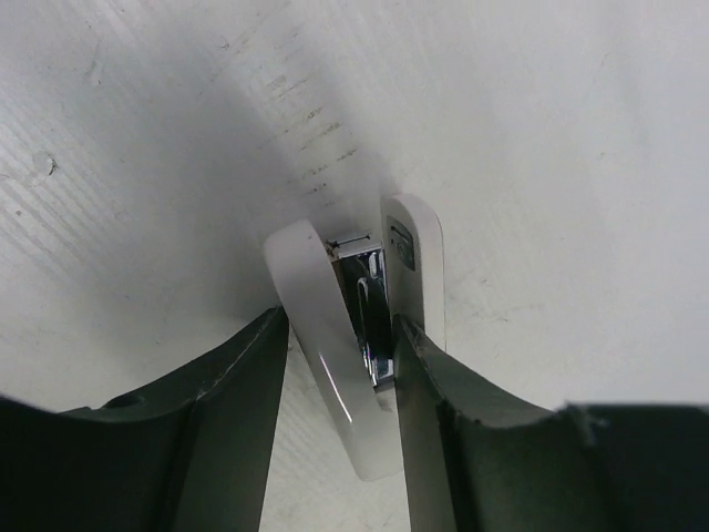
the depth at pixel [145, 273] (cm)?
12.9 centimetres

Which one is closer up, pixel [244, 428] or pixel [622, 461]?
pixel [622, 461]

Guess how far pixel [245, 382] is from the lens. Report lengths in cm.
9.1 centimetres

Give the range difference of pixel [58, 387] relative to pixel [235, 370]. Report lengths in cm.
4.4 centimetres

Report the point-to-point distance between pixel [244, 428] and pixel [245, 382]. Report lengths in cm.
0.9 centimetres

